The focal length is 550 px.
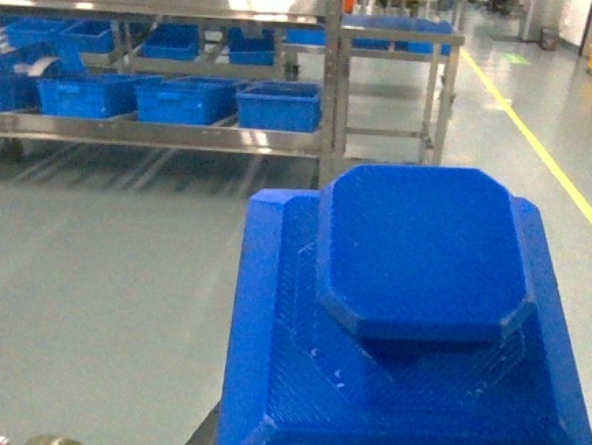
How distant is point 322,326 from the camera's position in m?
0.07

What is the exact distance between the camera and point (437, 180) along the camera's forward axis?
0.07m

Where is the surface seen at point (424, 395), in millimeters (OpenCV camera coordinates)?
(15, 20, 61)

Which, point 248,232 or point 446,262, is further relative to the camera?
point 248,232

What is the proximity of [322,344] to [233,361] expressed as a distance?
0.036 ft

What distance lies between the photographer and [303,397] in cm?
6.1

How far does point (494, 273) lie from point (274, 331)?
27 millimetres

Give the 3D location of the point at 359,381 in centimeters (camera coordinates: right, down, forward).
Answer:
(0.7, 1.8, 6.2)

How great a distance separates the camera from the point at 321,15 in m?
2.27

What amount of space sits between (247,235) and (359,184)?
3.0 cm

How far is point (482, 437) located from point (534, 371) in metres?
0.01

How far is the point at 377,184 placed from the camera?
69 mm

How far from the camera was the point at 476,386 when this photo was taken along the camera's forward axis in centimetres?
6.2

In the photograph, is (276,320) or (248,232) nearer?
(276,320)

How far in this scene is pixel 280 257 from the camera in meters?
0.07

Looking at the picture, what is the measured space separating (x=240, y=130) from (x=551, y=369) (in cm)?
248.4

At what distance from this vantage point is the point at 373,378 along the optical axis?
0.06 m

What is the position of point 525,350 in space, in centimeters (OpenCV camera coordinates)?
(2.8, 1.6, 6.5)

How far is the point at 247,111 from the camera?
8.179 feet

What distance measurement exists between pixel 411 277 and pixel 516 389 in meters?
0.02
